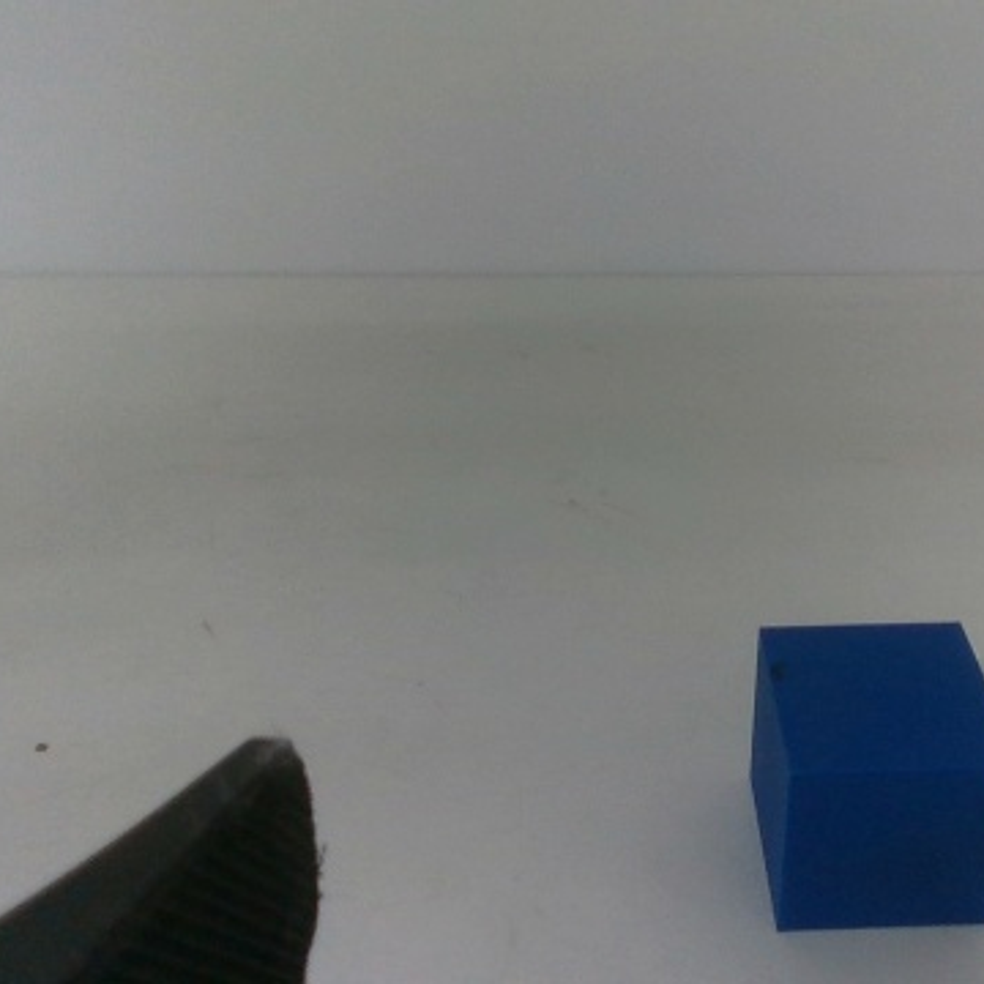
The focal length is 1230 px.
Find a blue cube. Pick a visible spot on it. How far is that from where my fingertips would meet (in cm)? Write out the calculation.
Where the fingertips would meet: at (684, 831), depth ≈ 11.9 cm
Blue cube: at (884, 747), depth ≈ 26.1 cm
Ahead = object depth - fingertip depth = 26.1 - 11.9 = 14.2 cm
Right of the fingertips ≈ 5.1 cm
Down from the fingertips ≈ 2.1 cm
Straight-line distance = √(ahead² + right² + down²) = √(14.2² + 5.1² + 2.1²) = 15.2 cm
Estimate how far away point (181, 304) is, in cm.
60.5
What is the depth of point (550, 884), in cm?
29.7
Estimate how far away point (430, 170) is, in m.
0.612
